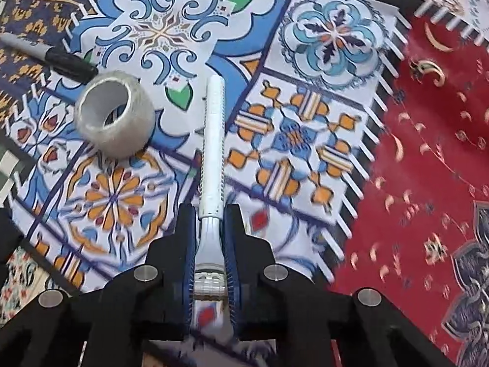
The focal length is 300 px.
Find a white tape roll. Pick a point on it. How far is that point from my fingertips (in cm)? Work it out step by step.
Where the fingertips would meet: pixel (206, 223), depth ≈ 12.9 cm
White tape roll: pixel (123, 135), depth ≈ 13.4 cm
Forward = object depth - fingertip depth = 13.4 - 12.9 = 0.5 cm
Right of the fingertips ≈ -3.7 cm
Down from the fingertips ≈ -3.9 cm
Distance = sqrt(forward^2 + right^2 + down^2) = sqrt(0.5^2 + (-3.7)^2 + (-3.9)^2) = 5.4 cm
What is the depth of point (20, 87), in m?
0.188
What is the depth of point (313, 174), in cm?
13.0
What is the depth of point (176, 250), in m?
0.088
